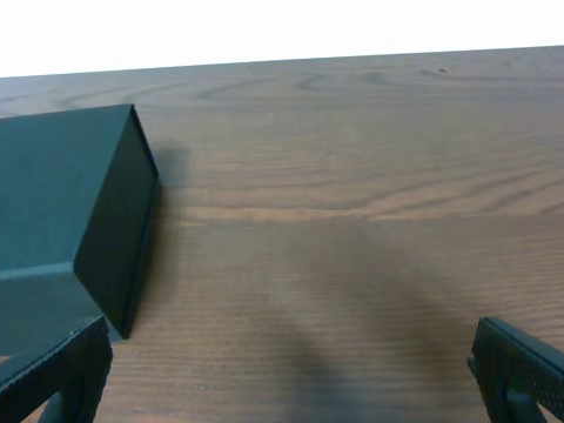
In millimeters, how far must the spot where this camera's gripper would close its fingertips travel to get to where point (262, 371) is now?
155

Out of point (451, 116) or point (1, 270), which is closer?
point (1, 270)

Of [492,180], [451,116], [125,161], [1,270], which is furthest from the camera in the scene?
[451,116]

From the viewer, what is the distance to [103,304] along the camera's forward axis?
233 mm

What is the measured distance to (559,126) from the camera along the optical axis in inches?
15.74

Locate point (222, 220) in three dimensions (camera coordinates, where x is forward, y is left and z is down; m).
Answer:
(0.335, 0.052, 0.008)

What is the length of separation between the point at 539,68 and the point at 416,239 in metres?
0.37

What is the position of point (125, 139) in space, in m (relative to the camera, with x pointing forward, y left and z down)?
(0.304, 0.124, -0.057)

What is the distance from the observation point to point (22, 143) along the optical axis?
29.3 cm

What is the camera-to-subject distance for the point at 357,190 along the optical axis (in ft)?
1.15

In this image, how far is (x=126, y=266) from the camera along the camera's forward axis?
27.5 cm

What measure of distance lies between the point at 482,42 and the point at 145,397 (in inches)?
24.14

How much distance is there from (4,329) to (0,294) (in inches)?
1.52

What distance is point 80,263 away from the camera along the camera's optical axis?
212 mm

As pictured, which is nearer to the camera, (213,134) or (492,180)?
(492,180)

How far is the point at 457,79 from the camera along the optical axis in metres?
0.49

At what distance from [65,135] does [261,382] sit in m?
0.23

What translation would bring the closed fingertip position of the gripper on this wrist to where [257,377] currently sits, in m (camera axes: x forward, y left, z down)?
(0.138, 0.016, 0.067)

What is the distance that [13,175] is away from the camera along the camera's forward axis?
0.26m

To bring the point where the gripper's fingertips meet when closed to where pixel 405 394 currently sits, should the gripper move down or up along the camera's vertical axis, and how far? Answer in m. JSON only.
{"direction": "down", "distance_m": 0.072}

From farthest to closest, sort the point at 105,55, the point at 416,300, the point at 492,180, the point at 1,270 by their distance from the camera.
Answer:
the point at 105,55 > the point at 492,180 > the point at 416,300 > the point at 1,270

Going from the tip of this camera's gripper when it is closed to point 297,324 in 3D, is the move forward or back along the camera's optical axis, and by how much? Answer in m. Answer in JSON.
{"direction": "forward", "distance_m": 0.162}

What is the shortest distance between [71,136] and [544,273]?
1.209 ft

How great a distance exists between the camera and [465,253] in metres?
0.29

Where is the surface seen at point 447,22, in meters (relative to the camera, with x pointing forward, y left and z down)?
(0.534, -0.235, -0.268)
